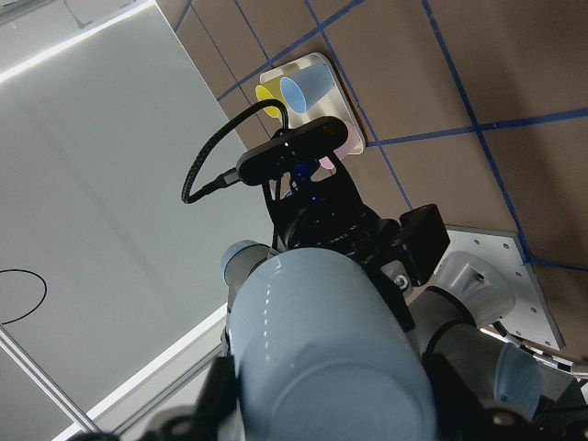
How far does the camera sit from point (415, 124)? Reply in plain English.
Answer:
The camera is separated from point (415, 124) by 0.73 meters.
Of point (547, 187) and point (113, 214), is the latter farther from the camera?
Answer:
yes
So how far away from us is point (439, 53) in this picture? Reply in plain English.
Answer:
The estimated depth of point (439, 53) from the camera is 0.60 meters.
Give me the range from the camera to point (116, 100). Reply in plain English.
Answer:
Along the camera's viewing axis, point (116, 100) is 1.89 meters out.
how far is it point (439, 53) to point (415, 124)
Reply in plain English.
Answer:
The estimated distance from point (415, 124) to point (439, 53) is 0.15 meters.
